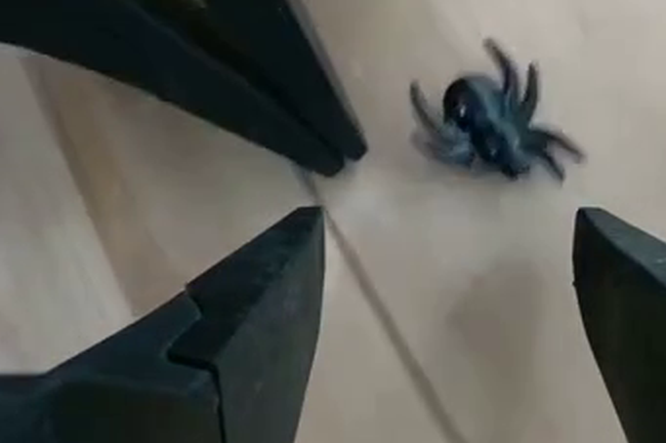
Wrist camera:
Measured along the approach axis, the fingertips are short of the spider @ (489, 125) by 2 centimeters.
